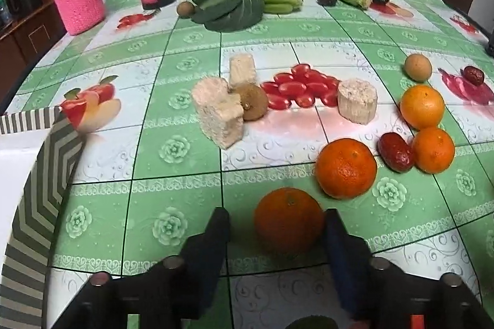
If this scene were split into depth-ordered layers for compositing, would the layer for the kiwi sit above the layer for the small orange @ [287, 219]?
no
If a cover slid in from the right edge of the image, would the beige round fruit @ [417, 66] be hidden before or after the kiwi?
before
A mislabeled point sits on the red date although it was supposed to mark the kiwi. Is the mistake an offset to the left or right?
right
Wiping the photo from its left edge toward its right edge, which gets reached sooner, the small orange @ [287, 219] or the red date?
the small orange
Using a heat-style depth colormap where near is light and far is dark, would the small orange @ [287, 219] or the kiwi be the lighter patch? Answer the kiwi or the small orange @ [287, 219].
the small orange
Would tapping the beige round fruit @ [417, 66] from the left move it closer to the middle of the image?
no
